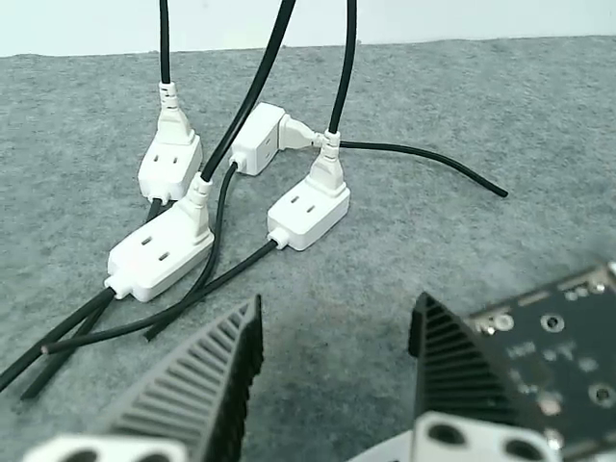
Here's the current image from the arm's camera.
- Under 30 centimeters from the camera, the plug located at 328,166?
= yes
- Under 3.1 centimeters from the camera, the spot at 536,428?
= no
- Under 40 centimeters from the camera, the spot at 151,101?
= yes
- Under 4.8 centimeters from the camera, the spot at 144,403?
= no
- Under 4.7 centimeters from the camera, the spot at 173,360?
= no
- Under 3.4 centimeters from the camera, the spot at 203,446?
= no
